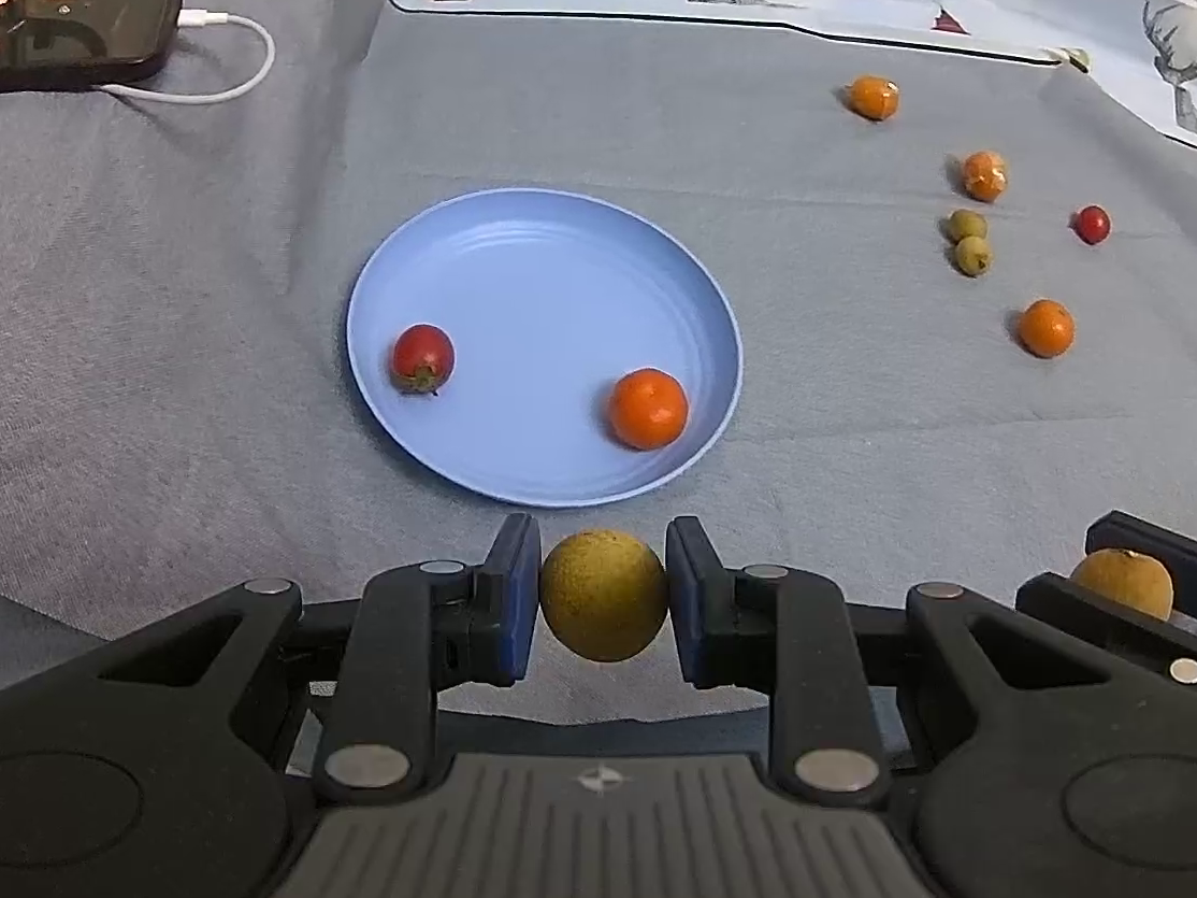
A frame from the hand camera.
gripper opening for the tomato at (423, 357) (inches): 1.2
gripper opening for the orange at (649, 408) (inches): 1.5
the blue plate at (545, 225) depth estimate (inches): 17.9
